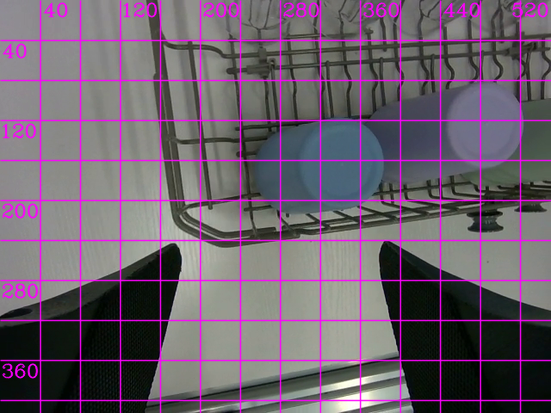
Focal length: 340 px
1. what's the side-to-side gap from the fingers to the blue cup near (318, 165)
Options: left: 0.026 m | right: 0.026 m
right: 0.026 m
